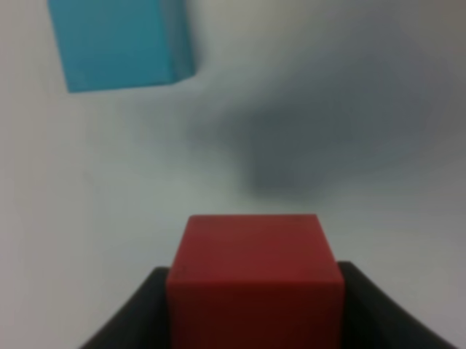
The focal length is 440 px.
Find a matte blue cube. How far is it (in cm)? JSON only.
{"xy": [119, 43], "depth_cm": 16.5}
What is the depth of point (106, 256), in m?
0.242
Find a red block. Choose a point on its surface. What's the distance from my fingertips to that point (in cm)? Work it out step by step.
Where the fingertips would meet: at (243, 285), depth ≈ 12.0 cm
Red block: at (255, 283), depth ≈ 10.4 cm
Forward = object depth − fingertip depth = 10.4 − 12.0 = -1.6 cm
Right of the fingertips ≈ 0.2 cm
Down from the fingertips ≈ -0.5 cm
Total distance = √(forward² + right² + down²) = √((-1.6)² + 0.2² + (-0.5)²) = 1.7 cm
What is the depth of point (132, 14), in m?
0.161
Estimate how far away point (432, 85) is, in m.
0.199
